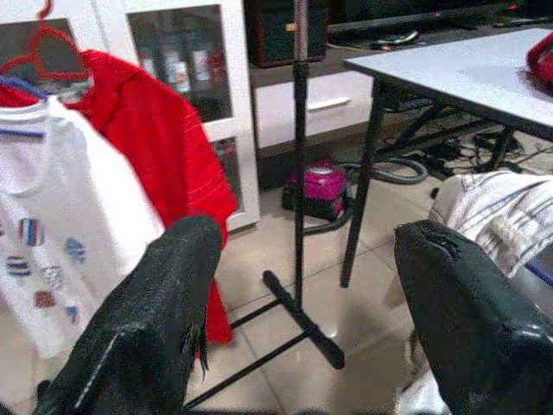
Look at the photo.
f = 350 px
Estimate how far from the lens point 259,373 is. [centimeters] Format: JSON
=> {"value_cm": 91.3}
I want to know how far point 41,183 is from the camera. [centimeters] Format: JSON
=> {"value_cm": 45.7}
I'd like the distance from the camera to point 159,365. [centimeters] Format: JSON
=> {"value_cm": 6.3}
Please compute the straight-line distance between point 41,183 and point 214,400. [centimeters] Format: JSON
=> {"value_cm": 66.9}
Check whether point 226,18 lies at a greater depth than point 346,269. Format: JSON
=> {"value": false}
